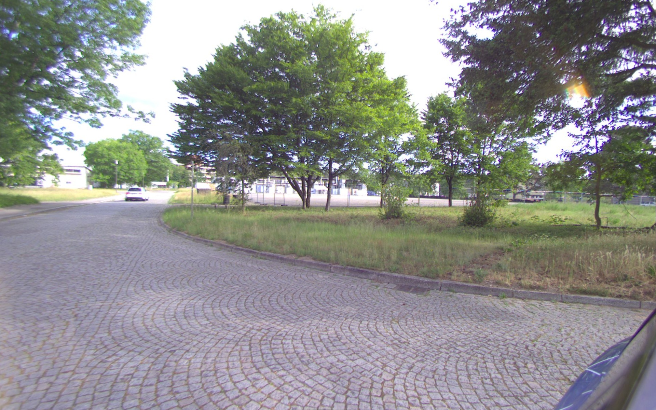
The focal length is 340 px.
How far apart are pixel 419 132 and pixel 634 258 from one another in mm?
18469

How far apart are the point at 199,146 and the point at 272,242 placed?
1126 centimetres

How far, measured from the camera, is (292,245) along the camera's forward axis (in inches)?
333

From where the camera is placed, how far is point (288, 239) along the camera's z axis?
29.4 feet

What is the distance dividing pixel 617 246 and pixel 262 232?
836 centimetres

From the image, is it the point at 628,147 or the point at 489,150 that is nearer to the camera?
the point at 628,147

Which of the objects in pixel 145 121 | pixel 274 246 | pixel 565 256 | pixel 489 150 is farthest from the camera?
pixel 489 150

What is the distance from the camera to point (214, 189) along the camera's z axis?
1915 cm

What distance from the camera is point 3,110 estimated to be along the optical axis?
1795 cm

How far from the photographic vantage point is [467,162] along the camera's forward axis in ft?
100

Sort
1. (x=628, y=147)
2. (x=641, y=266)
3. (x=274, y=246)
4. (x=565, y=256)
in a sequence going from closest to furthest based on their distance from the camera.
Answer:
(x=641, y=266) < (x=565, y=256) < (x=274, y=246) < (x=628, y=147)

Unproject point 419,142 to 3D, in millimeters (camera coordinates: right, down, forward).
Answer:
(6554, -3821, 23133)

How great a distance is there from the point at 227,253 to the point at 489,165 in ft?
77.0

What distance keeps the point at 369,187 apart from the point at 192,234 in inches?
513

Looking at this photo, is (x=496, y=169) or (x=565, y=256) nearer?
(x=565, y=256)

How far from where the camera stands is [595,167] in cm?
1358

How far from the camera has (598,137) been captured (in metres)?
11.3

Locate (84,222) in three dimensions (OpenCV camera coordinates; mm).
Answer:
(-8852, 779, 12579)

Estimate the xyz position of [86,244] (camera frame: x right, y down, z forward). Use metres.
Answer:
(-5.89, 1.04, 8.45)

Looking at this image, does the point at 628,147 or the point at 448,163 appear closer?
the point at 628,147

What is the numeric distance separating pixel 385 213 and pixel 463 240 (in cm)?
671

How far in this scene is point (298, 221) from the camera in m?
12.0

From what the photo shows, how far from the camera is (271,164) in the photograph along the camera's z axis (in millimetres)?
19779
